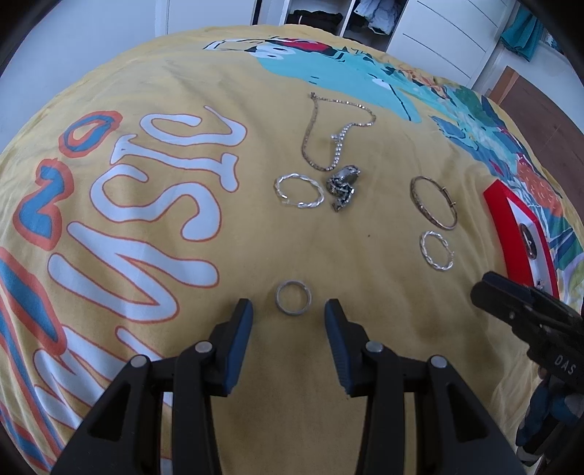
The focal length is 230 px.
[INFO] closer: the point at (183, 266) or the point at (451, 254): the point at (183, 266)
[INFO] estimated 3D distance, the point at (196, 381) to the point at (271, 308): 6 cm
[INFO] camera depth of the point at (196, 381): 6 cm
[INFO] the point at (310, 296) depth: 12 cm
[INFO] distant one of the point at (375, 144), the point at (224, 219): the point at (375, 144)
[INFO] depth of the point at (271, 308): 12 cm
